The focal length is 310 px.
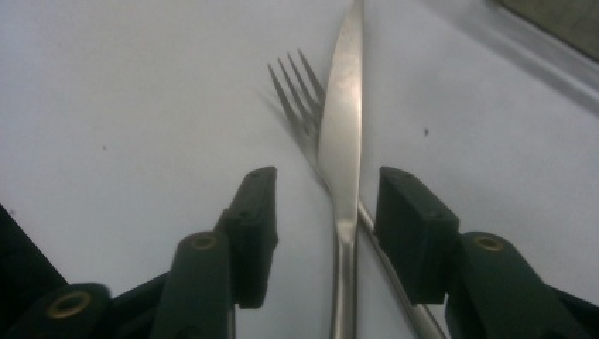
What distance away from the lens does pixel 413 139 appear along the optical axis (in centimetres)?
15.6

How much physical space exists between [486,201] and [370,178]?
2.19 inches

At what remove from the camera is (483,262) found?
61mm

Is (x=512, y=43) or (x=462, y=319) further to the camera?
(x=512, y=43)

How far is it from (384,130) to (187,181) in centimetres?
10.8

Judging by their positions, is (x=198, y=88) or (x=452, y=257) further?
(x=198, y=88)

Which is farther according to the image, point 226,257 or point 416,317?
point 416,317

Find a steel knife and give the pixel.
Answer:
(342, 127)

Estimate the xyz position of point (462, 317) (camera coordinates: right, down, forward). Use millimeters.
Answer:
(32, 29, 60)

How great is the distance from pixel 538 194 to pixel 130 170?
0.686ft

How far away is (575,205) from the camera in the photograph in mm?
142

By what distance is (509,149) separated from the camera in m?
0.149

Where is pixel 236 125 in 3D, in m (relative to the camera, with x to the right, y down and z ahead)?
(-0.034, -0.024, 0.167)

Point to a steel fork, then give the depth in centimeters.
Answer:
[297,91], 16.7 centimeters

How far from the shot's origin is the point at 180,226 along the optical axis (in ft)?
0.529

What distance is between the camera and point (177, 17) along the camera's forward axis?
184mm

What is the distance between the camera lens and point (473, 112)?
0.506ft

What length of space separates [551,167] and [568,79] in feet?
0.151

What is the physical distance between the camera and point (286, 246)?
15.4 cm
